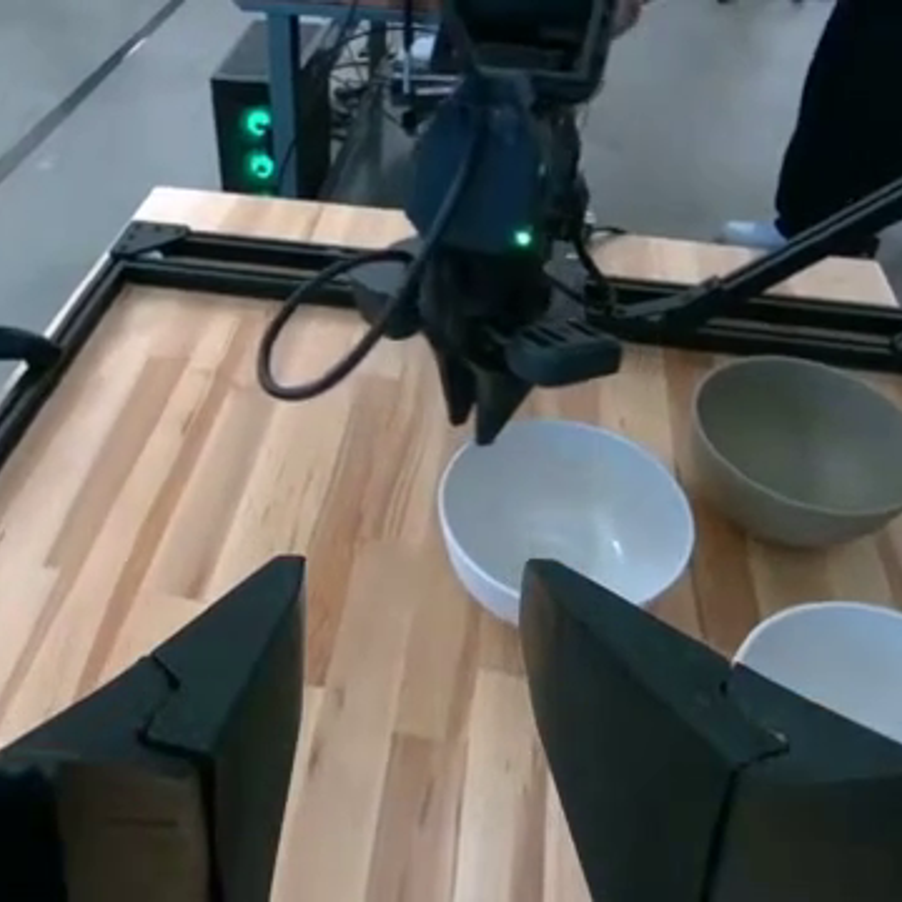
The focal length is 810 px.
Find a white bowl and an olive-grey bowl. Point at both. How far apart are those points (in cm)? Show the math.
White bowl: at (562, 497), depth ≈ 54.7 cm
Olive-grey bowl: at (813, 459), depth ≈ 58.1 cm
Offset in the image plane ≈ 19.2 cm
Depth offset = 58.1 - 54.7 = 3.4 cm
Distance = sqrt(offset in the image plane^2 + depth offset^2) = sqrt(19.2^2 + 3.4^2) = 19.5 cm
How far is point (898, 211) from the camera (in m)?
0.60
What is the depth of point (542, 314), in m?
0.44
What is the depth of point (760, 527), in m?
0.53
